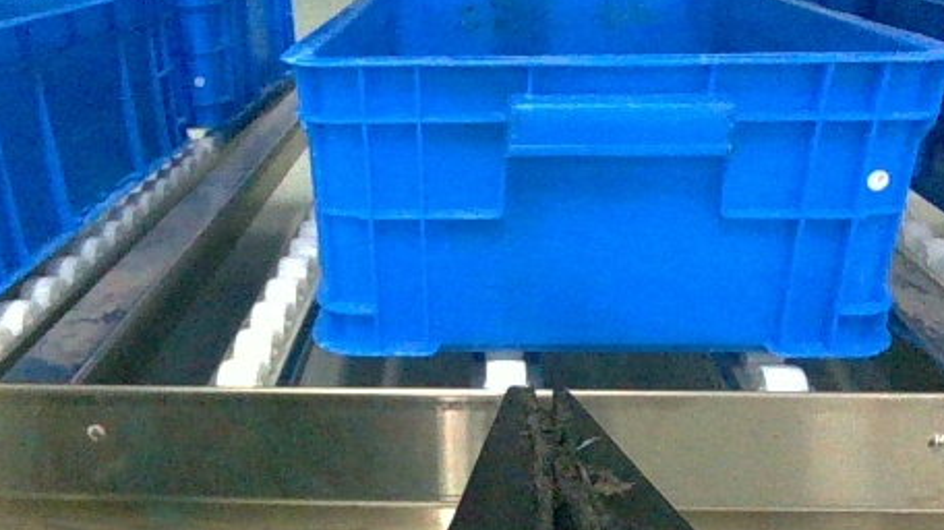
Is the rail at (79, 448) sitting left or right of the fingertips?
left
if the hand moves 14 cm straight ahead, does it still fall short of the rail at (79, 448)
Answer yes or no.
Yes.
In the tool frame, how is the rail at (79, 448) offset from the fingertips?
19.6 cm to the left; 21.6 cm down; 23.4 cm forward.
